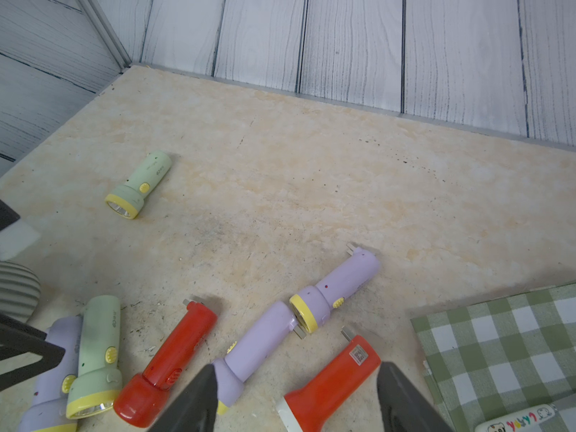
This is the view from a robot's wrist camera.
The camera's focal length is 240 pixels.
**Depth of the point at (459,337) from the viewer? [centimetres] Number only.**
25.0

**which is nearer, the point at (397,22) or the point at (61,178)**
point at (397,22)

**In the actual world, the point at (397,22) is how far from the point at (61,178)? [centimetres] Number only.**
64.3

